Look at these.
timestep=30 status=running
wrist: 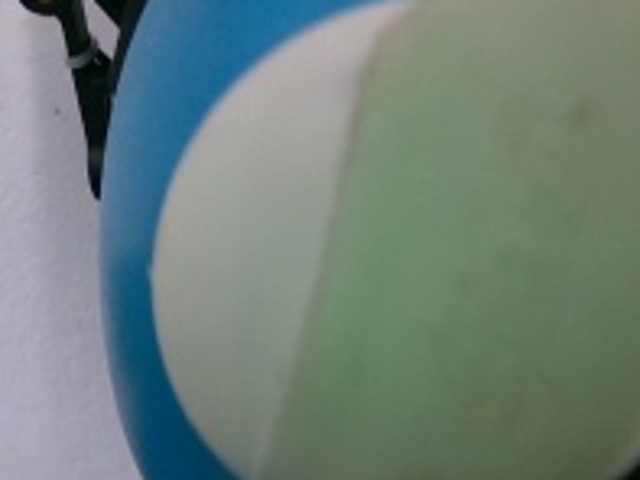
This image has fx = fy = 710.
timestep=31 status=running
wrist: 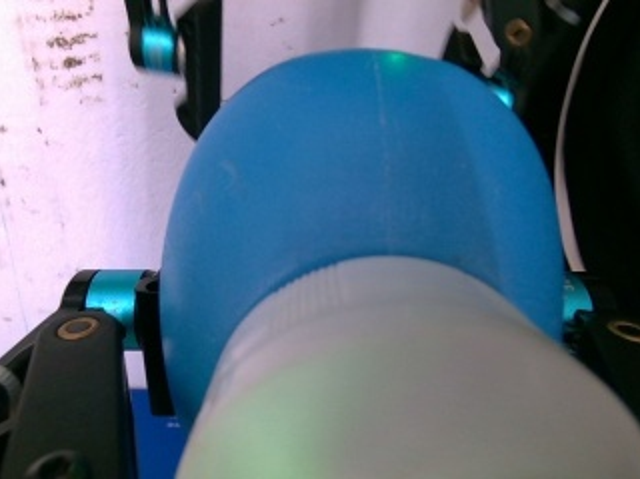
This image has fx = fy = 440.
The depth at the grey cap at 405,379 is 52mm.
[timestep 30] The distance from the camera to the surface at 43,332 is 264mm.
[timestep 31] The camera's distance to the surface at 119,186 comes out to 257mm.
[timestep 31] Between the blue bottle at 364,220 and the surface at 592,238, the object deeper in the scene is the surface at 592,238.
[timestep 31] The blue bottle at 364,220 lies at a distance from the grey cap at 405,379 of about 31mm.
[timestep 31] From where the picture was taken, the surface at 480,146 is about 83mm away.
